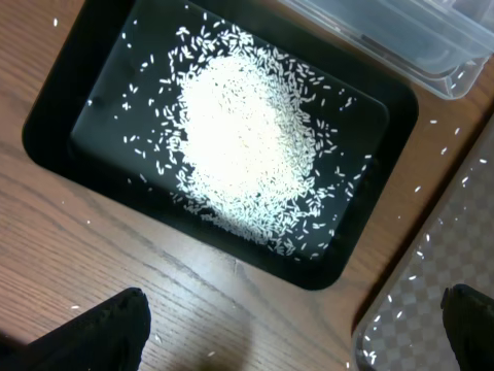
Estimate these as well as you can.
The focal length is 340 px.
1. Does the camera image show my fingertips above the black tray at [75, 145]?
No.
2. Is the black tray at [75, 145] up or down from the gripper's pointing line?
It's down in the gripper's frame.
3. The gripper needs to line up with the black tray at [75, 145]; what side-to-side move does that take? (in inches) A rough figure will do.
Probably 7in left.
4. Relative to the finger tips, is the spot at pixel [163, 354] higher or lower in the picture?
In the picture, the spot at pixel [163, 354] appears lower than the finger tips.
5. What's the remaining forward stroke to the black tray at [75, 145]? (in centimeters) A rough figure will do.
20cm ahead.
